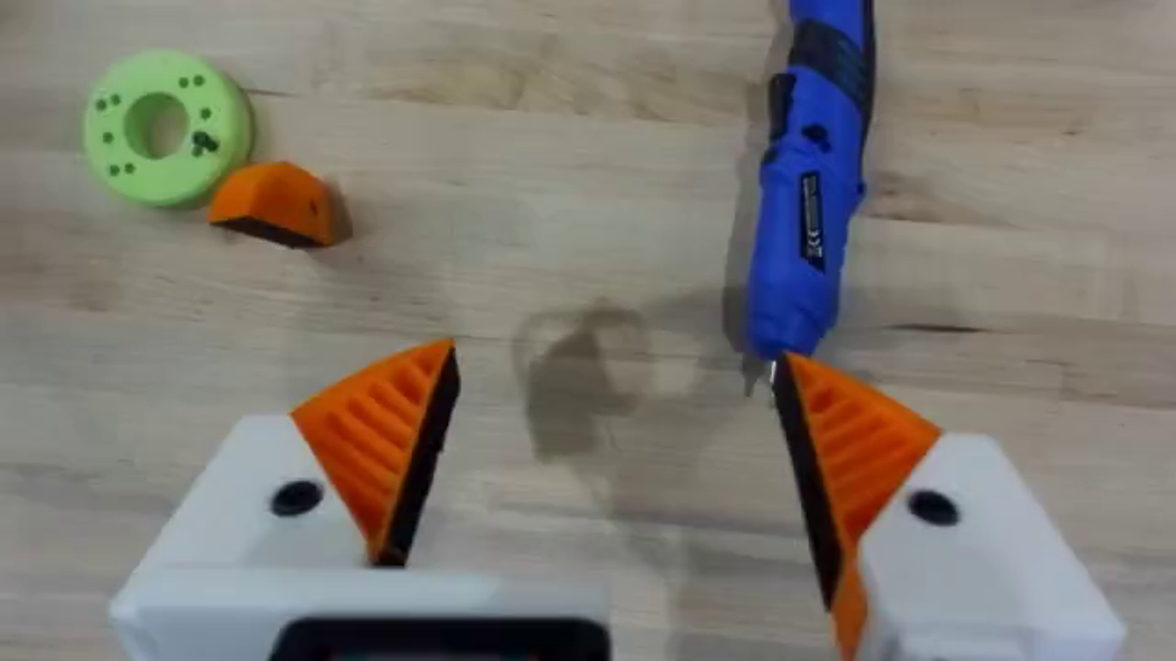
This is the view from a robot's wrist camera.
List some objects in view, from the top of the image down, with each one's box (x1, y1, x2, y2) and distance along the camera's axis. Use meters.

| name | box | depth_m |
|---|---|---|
| blue electric screwdriver | [748, 0, 875, 362] | 0.341 |
| green plastic ring | [85, 50, 254, 206] | 0.376 |
| orange plastic wedge | [209, 162, 336, 248] | 0.333 |

